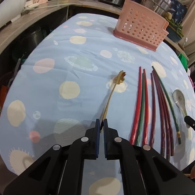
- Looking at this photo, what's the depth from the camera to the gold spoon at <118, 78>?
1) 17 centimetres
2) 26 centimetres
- 1
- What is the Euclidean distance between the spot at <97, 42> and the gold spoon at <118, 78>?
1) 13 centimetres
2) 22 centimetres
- 1
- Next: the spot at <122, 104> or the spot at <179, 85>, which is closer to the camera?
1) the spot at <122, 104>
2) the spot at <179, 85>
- 1
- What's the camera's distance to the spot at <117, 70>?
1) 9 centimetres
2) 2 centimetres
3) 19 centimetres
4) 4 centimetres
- 3
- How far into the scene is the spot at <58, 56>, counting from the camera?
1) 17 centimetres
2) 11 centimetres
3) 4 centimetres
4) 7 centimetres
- 1
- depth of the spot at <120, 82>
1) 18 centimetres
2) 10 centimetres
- 1
